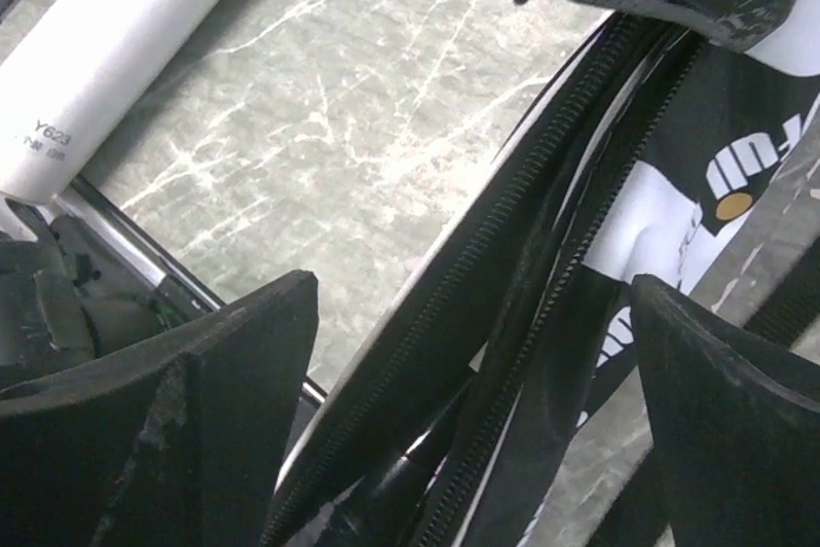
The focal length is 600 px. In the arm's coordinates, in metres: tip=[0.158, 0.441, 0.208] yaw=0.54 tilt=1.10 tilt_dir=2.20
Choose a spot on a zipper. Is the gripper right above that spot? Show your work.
Zipper: at (631, 130)
Where the gripper would land: (470, 287)
Gap right in the image ≈ 0.040 m
Gap up in the image ≈ 0.033 m
Image right, in the arm's axes = (cos(yaw), sin(yaw)) = (cos(0.54), sin(0.54)) = (0.858, 0.514)
Image up, in the arm's axes = (-sin(yaw), cos(yaw)) = (-0.514, 0.858)
Move = gap right * image right + gap up * image up = 0.040 * (0.858, 0.514) + 0.033 * (-0.514, 0.858) = (0.017, 0.049) m
Goal = tip + move = (0.158, 0.441) + (0.017, 0.049) = (0.175, 0.490) m
Length of the move = sqrt(0.017^2 + 0.049^2) = 0.052 m
Lined up (within 0.02 m)? 0.052 >= 0.02, so no
